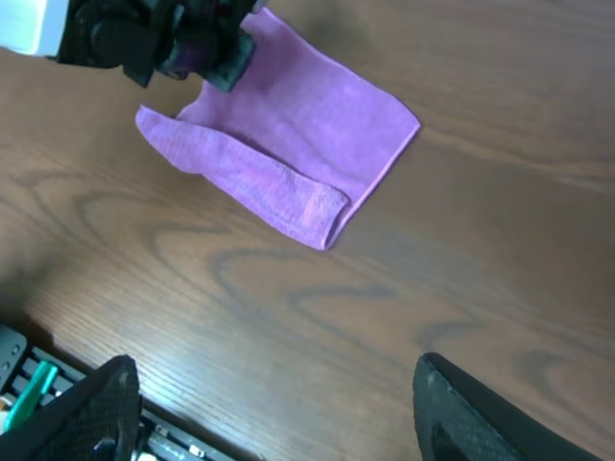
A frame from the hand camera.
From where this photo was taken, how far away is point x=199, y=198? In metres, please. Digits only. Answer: 0.511
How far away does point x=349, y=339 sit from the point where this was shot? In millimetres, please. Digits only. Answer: 437
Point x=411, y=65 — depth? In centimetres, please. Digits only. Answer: 54.7
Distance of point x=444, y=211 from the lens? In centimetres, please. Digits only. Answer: 47.5
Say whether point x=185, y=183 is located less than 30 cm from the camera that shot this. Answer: no
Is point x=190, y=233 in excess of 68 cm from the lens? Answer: no
